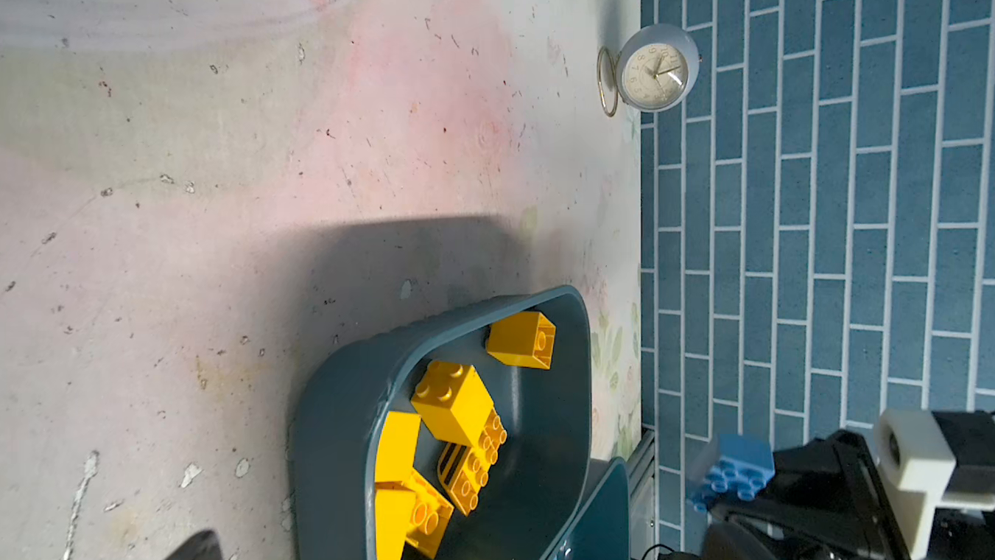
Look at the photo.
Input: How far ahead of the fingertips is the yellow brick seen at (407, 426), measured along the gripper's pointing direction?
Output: About 13.5 cm, forward only.
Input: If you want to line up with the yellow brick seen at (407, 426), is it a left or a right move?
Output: Left, as far as I can tell.
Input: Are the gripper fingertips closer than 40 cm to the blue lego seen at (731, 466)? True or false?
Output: True.
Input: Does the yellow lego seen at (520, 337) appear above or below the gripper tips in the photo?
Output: In the photo, the yellow lego seen at (520, 337) is above the gripper tips.
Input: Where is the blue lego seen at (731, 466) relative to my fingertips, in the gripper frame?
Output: Using the gripper's own axes, the move from the fingertips to the blue lego seen at (731, 466) is 17.9 cm to the right, 16.9 cm down and 16.9 cm forward.
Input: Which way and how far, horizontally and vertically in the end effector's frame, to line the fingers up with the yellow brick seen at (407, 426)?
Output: It's 2.6 cm to the left and 10.1 cm down in the gripper's frame.
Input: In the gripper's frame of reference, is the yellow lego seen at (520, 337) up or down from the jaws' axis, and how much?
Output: The up/down move of the end effector in its own frame that lines it up with the yellow lego seen at (520, 337) is 12.2 cm down.
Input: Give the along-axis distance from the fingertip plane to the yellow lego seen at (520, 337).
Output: Approximately 23.7 cm.
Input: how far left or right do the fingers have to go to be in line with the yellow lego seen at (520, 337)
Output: 4.6 cm to the right or so.
